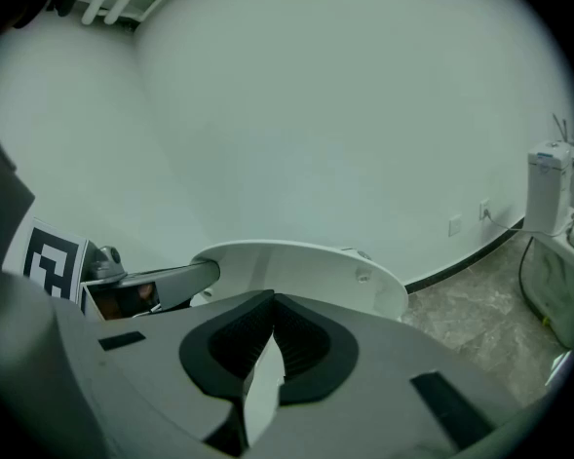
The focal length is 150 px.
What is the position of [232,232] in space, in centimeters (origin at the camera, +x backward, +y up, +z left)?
(-72.3, -1.7, 28.0)

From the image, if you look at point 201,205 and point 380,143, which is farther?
point 201,205

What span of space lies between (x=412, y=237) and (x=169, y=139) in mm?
1269

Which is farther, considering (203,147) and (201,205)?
(201,205)

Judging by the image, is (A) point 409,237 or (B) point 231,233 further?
(B) point 231,233

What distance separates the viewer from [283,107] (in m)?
0.446

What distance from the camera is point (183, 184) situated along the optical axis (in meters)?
0.651

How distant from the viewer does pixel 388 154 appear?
0.445m

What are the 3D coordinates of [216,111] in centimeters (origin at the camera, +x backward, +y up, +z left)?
(-47.7, 50.4, 29.7)

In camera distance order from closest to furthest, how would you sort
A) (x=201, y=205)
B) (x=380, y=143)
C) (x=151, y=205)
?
(x=380, y=143) → (x=151, y=205) → (x=201, y=205)

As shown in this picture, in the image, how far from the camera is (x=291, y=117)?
0.459m

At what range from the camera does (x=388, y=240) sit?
1.885 ft

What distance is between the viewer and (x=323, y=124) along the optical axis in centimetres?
45.2

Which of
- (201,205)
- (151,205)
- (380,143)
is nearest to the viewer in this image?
(380,143)

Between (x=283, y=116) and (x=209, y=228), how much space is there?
656mm

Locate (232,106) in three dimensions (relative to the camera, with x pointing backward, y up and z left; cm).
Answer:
(-46.3, 50.3, 22.0)

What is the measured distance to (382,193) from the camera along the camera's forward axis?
1.667ft

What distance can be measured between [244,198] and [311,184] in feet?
0.989

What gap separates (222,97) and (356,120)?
0.545 m

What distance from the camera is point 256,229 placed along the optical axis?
689 mm

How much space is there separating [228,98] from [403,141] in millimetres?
712

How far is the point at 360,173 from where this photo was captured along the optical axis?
500mm

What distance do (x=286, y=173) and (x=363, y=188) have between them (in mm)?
310
